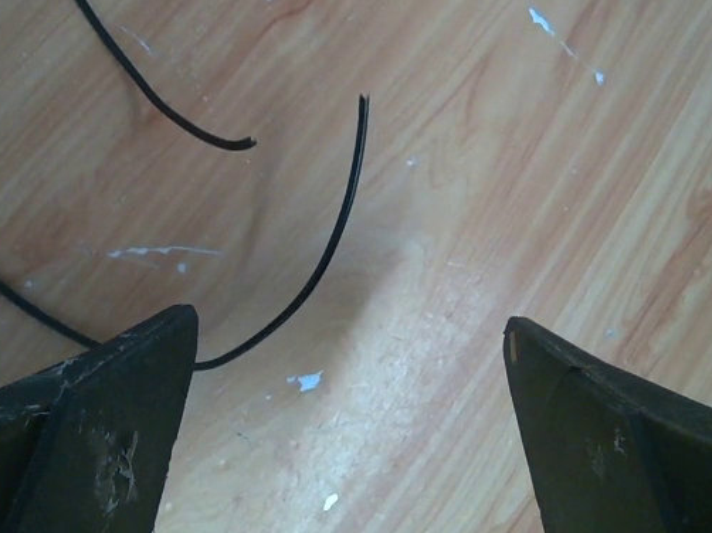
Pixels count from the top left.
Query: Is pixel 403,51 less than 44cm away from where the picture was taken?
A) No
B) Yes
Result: B)
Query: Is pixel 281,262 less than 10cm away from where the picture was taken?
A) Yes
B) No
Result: B)
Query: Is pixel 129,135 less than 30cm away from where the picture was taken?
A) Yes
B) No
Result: A)
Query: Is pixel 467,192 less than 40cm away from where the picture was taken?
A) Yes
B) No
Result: A)
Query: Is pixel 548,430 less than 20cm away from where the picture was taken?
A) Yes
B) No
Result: A)
